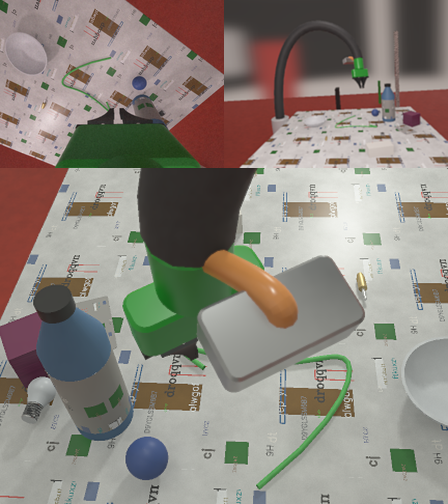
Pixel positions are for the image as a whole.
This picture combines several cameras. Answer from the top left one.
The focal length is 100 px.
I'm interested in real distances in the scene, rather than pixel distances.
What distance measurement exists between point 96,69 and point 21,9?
23.4 cm

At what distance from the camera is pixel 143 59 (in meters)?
0.27

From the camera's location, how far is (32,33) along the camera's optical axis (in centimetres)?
25.5

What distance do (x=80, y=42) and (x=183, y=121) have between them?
1693 millimetres

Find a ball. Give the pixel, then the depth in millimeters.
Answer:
(139, 83), 260 millimeters

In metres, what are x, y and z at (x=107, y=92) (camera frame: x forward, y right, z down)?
(0.318, -0.015, 0.027)

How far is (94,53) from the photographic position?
0.27 metres

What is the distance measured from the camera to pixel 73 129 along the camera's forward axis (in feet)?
1.28

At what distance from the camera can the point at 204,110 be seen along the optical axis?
4.332ft

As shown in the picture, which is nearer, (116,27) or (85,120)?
(116,27)

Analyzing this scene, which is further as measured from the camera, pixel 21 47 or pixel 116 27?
pixel 21 47

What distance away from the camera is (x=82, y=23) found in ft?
0.79

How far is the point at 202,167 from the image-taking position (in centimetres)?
174.9

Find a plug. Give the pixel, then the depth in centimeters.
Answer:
(43, 104), 33.6 centimeters

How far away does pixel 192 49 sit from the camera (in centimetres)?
102.3

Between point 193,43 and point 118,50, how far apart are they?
44.79 inches

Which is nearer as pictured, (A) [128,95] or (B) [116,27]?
(B) [116,27]

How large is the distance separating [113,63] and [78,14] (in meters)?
0.15

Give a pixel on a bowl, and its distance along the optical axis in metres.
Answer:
(25,53), 0.274 metres

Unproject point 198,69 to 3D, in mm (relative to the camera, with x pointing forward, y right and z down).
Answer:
(277, 241, -41)
